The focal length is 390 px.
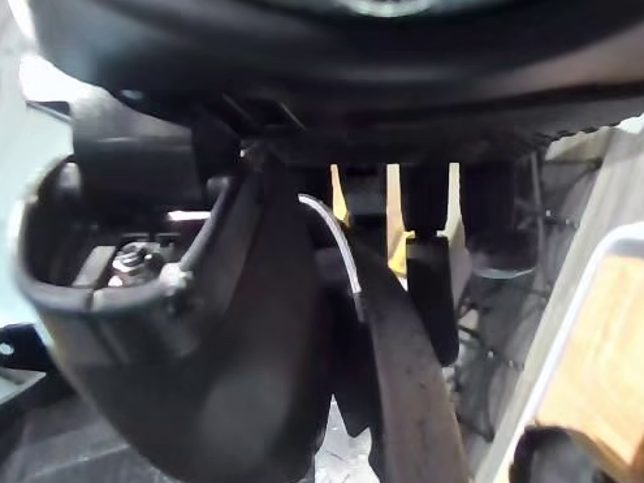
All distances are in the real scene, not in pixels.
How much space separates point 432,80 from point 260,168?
0.03m

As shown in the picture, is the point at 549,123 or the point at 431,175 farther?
the point at 431,175

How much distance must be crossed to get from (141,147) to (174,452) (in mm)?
49

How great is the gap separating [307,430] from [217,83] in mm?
63

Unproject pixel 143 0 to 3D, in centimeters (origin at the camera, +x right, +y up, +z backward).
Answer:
(-1.9, 2.6, -4.3)

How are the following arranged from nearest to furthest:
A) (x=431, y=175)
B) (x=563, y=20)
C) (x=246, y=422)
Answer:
(x=563, y=20) < (x=246, y=422) < (x=431, y=175)

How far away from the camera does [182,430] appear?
2.55 inches

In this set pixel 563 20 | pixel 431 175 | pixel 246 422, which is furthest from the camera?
pixel 431 175

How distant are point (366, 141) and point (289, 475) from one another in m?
0.07

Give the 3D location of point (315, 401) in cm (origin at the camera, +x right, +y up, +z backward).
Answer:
(-0.1, -3.1, -7.8)

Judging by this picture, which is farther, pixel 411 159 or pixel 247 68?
pixel 411 159

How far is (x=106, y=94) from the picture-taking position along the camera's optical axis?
6.0 cm

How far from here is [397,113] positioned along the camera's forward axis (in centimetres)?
5.4

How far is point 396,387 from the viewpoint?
71 millimetres

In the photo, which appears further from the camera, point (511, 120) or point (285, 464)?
point (285, 464)

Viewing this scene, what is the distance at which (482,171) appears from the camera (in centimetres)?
10.9

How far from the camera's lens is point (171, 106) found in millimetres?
57

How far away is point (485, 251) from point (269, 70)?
0.10 metres

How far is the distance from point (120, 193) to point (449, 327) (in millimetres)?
98

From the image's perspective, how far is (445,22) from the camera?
0.04m

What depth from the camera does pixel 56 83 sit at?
64 mm

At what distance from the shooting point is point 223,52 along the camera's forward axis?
0.05m

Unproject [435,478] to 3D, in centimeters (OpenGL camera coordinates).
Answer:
(1.9, -3.9, -6.4)
